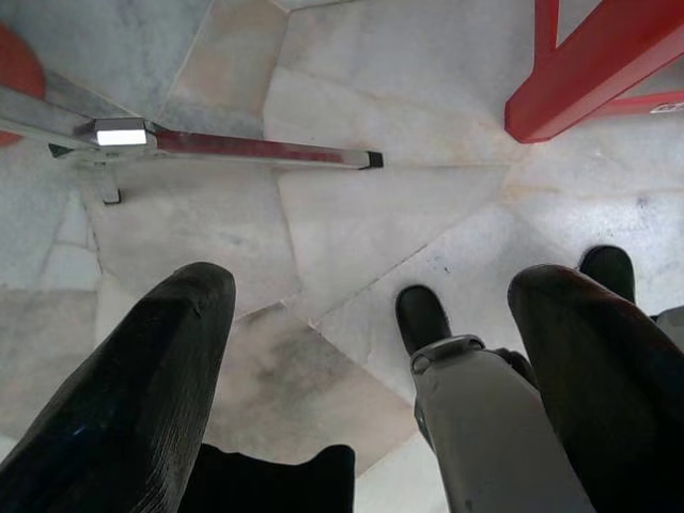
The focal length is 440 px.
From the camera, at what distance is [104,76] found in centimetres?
65.7

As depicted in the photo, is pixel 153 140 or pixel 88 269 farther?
pixel 88 269

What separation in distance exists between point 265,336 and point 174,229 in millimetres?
216

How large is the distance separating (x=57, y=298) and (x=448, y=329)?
0.614 meters

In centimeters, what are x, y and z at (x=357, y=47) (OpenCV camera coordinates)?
(1.6, -30.3, 62.5)

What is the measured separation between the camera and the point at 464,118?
0.619 metres

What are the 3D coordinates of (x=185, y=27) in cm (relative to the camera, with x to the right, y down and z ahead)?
(-24.0, -34.3, 64.2)

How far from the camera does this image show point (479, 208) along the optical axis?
625mm

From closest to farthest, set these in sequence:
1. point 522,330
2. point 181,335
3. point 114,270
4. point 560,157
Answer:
point 181,335 → point 522,330 → point 560,157 → point 114,270

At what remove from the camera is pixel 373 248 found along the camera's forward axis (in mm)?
644

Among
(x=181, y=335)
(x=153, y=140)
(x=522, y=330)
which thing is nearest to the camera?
(x=181, y=335)

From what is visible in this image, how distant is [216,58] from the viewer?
2.106ft

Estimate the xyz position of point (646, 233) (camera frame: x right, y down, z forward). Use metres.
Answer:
(0.420, -0.034, 0.606)

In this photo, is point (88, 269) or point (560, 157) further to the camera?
point (88, 269)

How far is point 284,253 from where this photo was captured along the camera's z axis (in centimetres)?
65.6

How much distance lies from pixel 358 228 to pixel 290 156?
7.65 inches

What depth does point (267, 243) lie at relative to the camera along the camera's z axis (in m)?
0.657

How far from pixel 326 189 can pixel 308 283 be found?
0.143m

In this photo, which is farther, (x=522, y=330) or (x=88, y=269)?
(x=88, y=269)

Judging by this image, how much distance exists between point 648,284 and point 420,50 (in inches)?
18.21

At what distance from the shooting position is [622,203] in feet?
1.990

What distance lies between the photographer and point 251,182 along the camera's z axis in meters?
0.653
